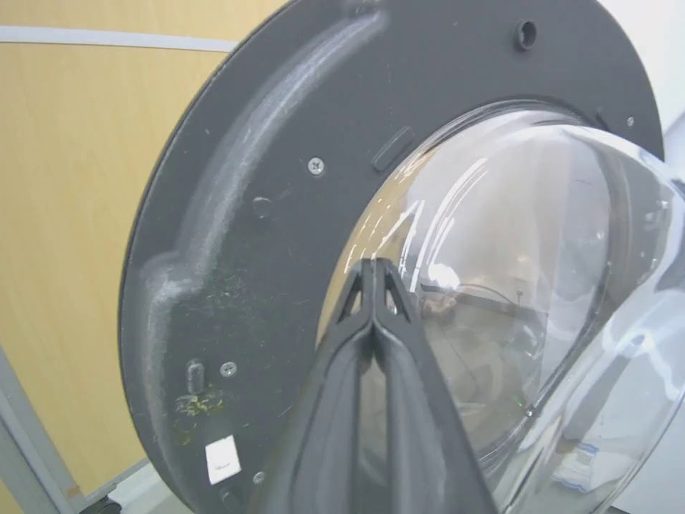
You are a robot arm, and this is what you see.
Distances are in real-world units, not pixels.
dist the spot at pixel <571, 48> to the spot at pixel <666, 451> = 21.1 inches
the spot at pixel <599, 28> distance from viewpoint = 7.7 inches
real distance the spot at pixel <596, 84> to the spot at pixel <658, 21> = 7.6 inches
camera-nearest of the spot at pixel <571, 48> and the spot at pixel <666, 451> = the spot at pixel <571, 48>
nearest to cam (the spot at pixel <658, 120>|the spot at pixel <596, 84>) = the spot at pixel <596, 84>
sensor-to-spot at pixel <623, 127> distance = 9.4 inches
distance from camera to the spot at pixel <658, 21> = 11.3 inches
